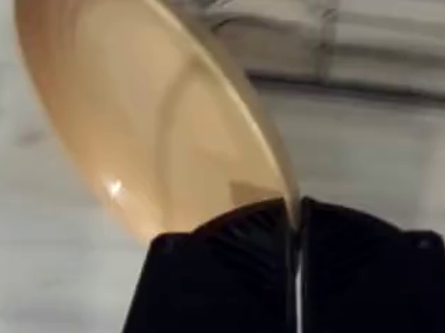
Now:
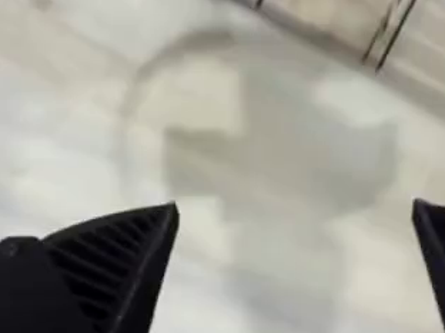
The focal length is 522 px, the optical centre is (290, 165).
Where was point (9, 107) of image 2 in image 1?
[34, 228]
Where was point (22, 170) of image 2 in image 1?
[60, 275]
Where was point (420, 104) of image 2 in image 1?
[380, 101]
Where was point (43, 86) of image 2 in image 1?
[53, 202]
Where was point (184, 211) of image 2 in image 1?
hidden
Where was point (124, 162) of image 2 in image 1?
[137, 243]
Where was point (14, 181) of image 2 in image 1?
[58, 287]
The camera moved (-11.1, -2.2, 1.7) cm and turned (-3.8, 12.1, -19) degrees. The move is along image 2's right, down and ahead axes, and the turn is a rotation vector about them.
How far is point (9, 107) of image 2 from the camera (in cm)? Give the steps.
Match in image 1: (34, 228)
Lens distortion: small
Without the rotation = (34, 228) rotated by (3.8, -12.1, 19) degrees = (-121, 81)
Disparity in x = -121 - 9 = -130 px
Pixels from centre = -121 - 290 = -411 px
Depth = (focal length * move right - pixels from centre * move ahead) / disparity = (522 * (-11.1) - (-411) * 1.7) / (-130) = (-5794.2 - (-698.7)) / (-130) = -5095.5 / (-130) = 39.2 cm
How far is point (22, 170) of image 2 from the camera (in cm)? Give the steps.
Match in image 1: (60, 275)
Lens distortion: small
Without the rotation = (60, 275) rotated by (3.8, -12.1, 19) degrees = (-105, 142)
Disparity in x = -105 - 22 = -127 px
Pixels from centre = -105 - 290 = -395 px
Depth = (focal length * move right - pixels from centre * move ahead) / disparity = (522 * (-11.1) - (-395) * 1.7) / (-127) = (-5794.2 - (-671.5)) / (-127) = -5122.7 / (-127) = 40.3 cm
